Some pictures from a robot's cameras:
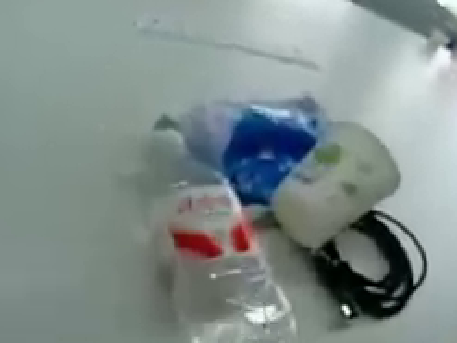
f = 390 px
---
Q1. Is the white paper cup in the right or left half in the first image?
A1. right

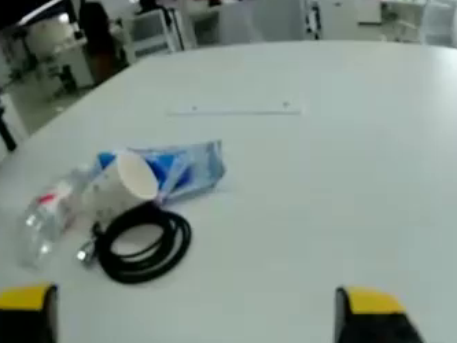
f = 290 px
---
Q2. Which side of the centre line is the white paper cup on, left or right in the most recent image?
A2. left

